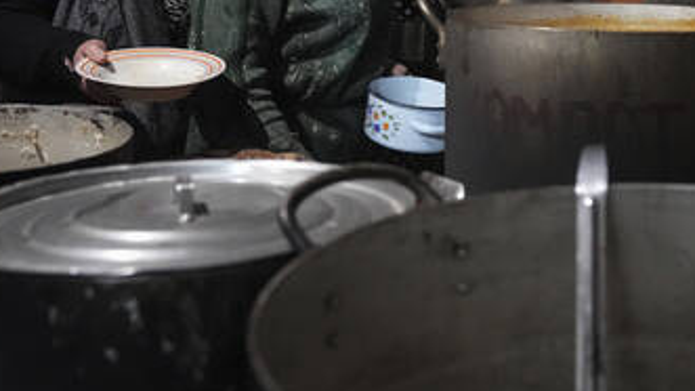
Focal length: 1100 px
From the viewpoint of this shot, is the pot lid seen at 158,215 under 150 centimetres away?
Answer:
Yes
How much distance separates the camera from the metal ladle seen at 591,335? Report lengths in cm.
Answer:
89.3
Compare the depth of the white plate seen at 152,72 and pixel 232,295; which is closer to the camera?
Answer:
pixel 232,295
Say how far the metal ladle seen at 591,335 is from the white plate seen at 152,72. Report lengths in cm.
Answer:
103.0
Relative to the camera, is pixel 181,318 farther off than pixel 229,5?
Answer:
No
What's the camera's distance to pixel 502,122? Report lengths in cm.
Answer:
113.5
